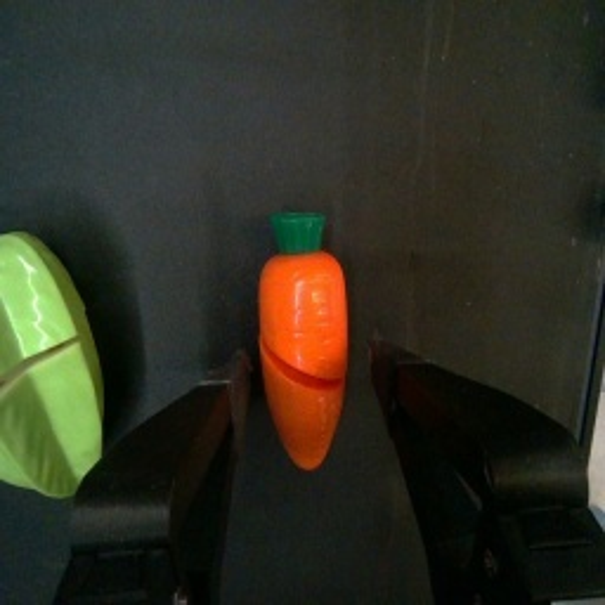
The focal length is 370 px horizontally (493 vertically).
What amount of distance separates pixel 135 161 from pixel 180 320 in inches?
1.91

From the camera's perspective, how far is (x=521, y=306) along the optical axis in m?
0.175

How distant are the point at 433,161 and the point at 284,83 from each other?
66 millimetres

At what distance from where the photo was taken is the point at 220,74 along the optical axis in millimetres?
136

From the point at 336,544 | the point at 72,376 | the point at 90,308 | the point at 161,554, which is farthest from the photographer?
the point at 336,544

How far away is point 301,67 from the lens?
140 millimetres

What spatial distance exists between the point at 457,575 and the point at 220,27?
0.152 meters

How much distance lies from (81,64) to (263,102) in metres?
0.064

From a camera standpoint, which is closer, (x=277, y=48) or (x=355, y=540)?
(x=277, y=48)

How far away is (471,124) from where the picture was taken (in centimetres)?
15.4

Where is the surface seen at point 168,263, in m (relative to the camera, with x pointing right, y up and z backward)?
(-0.053, 0.012, -0.146)

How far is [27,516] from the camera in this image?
158mm

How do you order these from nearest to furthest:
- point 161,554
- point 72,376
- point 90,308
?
point 161,554, point 72,376, point 90,308

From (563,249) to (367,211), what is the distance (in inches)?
3.84

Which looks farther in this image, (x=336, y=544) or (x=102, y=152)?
(x=336, y=544)

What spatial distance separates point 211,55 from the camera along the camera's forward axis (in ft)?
0.440

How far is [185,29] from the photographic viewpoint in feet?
0.431

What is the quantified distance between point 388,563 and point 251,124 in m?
0.175

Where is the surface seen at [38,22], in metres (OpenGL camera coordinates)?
(-0.090, 0.072, -0.124)

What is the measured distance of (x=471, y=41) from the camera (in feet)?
0.484

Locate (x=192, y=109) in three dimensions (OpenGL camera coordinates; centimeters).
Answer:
(-4.1, 5.4, -13.7)

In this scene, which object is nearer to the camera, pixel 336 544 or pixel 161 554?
pixel 161 554

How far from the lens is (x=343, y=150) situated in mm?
148
